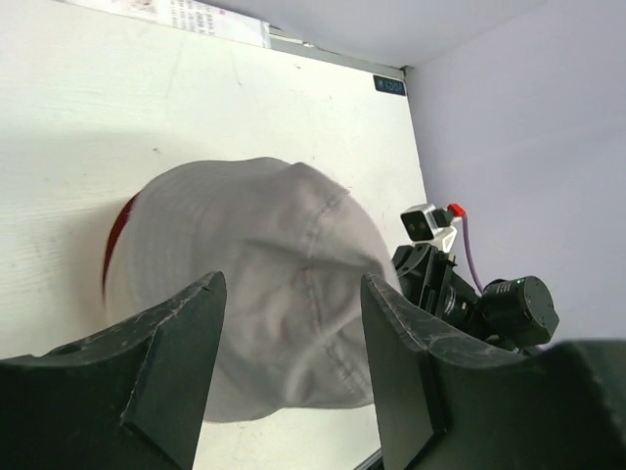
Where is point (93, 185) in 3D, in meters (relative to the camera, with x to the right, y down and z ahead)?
(-0.238, -0.060, 0.428)

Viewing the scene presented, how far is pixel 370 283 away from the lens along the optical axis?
0.429 feet

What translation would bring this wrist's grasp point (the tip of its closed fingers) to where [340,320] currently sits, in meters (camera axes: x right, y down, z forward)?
(0.025, 0.029, 0.067)

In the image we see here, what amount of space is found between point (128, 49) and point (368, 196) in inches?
18.08

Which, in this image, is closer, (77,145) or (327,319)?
(327,319)

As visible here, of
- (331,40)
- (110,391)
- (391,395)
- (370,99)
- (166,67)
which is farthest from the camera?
(370,99)

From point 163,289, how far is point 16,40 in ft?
1.143

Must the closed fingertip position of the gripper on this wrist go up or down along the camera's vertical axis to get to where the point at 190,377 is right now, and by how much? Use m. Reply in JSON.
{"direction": "down", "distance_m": 0.022}

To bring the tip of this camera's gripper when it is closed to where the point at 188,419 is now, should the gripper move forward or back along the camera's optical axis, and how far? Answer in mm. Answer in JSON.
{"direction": "back", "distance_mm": 44}

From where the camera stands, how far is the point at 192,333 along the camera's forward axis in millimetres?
108

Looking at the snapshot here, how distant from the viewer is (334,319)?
0.216m

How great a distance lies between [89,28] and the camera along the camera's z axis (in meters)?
0.446

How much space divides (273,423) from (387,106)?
65.0 centimetres

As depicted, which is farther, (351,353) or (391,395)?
(351,353)

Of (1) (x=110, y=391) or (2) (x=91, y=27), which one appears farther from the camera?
(2) (x=91, y=27)

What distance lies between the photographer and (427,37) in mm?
771

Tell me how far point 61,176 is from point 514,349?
529 mm

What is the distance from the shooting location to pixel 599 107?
0.665 m

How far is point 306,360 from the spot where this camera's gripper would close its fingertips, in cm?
9.0

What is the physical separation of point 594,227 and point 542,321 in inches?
16.37

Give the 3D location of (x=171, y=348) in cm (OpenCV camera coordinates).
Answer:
(-3.2, 2.6, 9.3)

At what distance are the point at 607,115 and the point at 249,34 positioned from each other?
2.045ft

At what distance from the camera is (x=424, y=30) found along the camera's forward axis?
0.743 meters

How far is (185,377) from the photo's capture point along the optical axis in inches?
4.05

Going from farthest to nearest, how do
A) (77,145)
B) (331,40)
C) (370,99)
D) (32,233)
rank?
(370,99), (331,40), (77,145), (32,233)

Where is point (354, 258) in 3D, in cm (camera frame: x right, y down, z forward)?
(2.7, 1.1, 21.2)

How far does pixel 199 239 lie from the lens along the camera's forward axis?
0.240 meters
